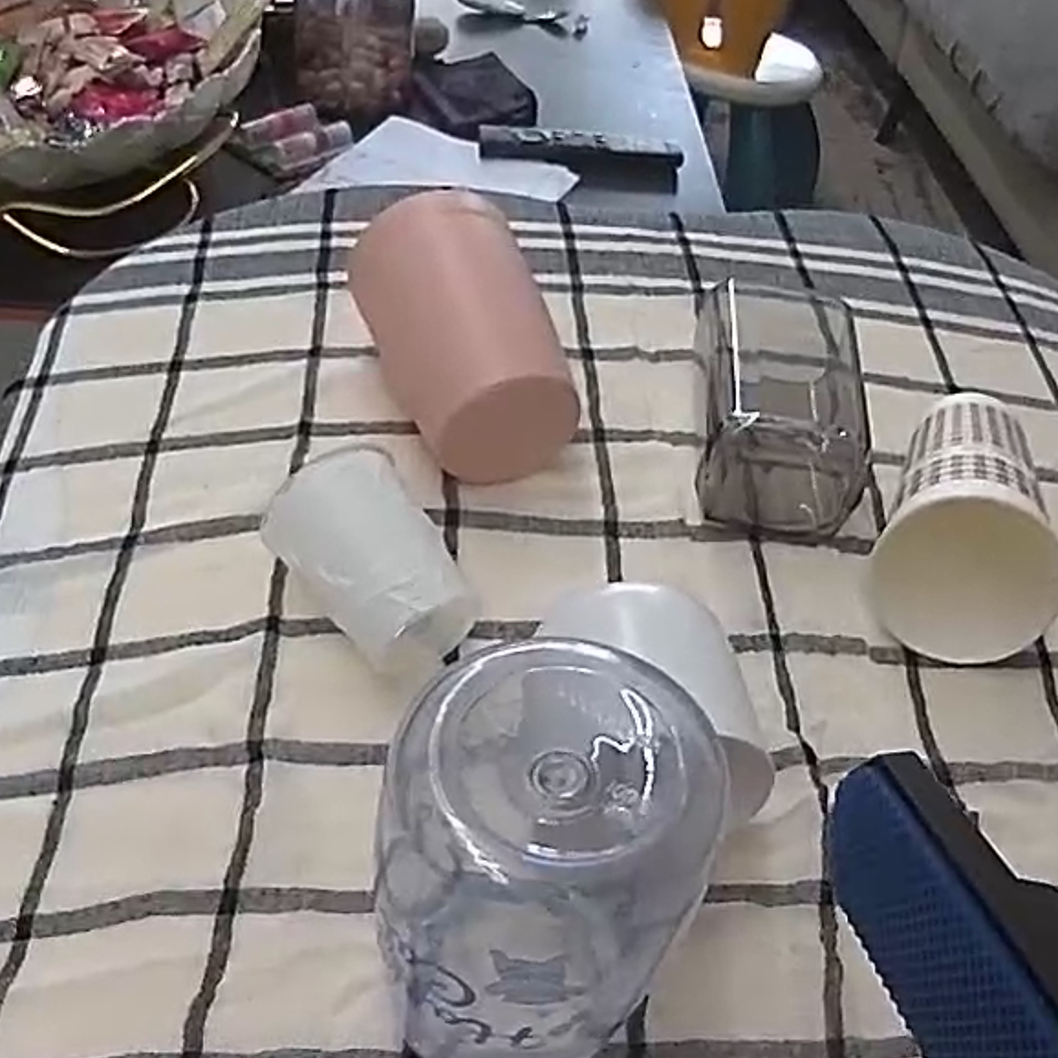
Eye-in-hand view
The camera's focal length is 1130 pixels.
(1) Which way do you tap the checked paper cup seen at <969, 528>, left or right in this view, to close the gap between it and the pink cup seen at <464, 334>?
Solution: Left
(2) Is the small translucent cup seen at <368, 557> most distant from the left or right edge of the photo?
Solution: Right
(3) From the camera's view, which side of the checked paper cup seen at <969, 528> should I push, left or right, to slide it away from the small translucent cup seen at <368, 557>?
Solution: Left
